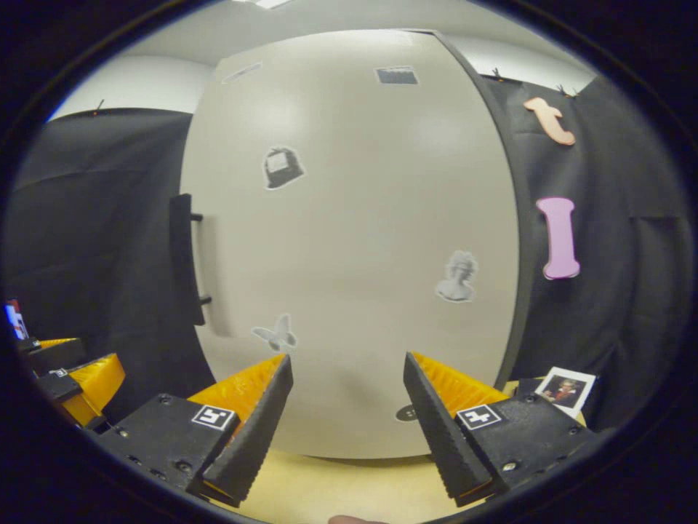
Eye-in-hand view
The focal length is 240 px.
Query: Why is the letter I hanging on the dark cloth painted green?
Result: The letter I is actually pink-purple, not green.
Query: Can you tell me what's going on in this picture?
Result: A fisheye view shows a gripper with black and orange fingers in front of a pale door decorated with grey stickers, with dark cloth on both sides and two letters hanging on the right.
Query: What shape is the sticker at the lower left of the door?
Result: It is shaped like a butterfly.
Query: Which is farther out, the spot at pixel <398, 380> or the spot at pixel <514, 208>?
Result: the spot at pixel <398, 380>
Query: At what distance from the camera does the spot at pixel <465, 274> appear?
Result: 21.0 cm
